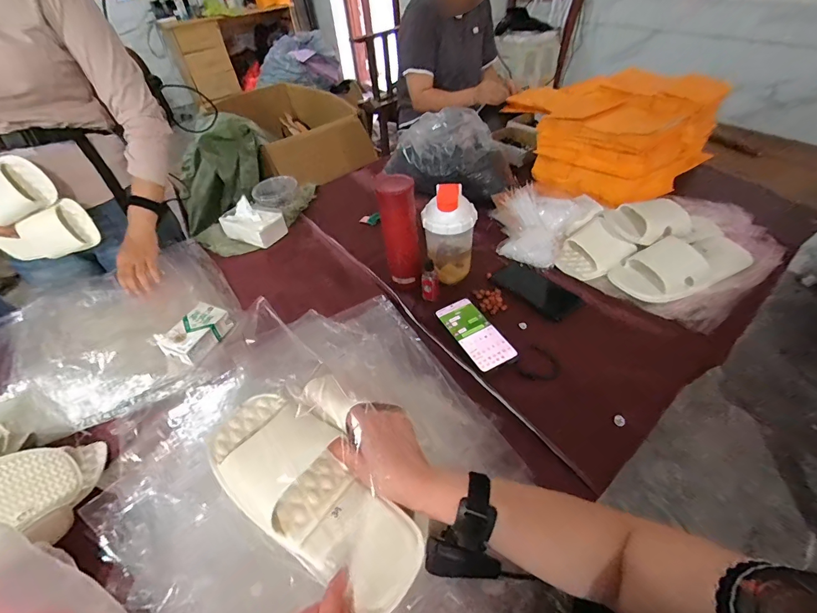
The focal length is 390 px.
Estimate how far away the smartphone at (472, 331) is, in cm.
68.1
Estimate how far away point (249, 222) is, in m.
0.915
